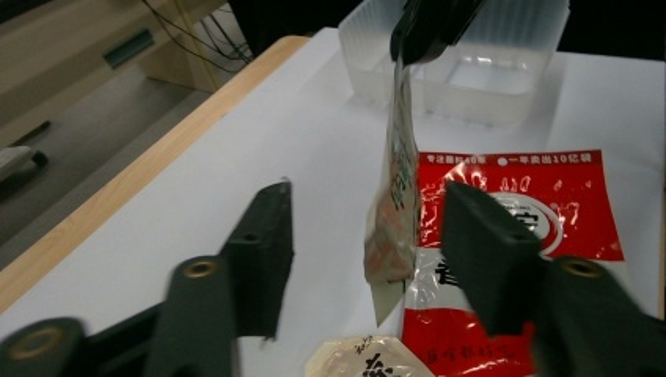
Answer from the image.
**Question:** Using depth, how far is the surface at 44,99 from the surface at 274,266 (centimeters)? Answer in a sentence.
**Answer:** As the crow flies, the surface at 44,99 to the surface at 274,266 is 147 centimeters.

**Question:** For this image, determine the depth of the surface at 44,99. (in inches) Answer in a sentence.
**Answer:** The depth of the surface at 44,99 is 45 inches.

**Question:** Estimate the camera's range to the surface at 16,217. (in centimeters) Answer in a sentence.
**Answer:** The range from the camera to the surface at 16,217 is 134 centimeters.

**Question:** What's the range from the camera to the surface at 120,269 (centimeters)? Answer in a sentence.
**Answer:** The surface at 120,269 sits 34 centimeters from the camera.

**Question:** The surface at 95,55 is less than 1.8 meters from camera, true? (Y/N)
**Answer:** Y.

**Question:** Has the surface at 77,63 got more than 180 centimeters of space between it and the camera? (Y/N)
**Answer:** N.

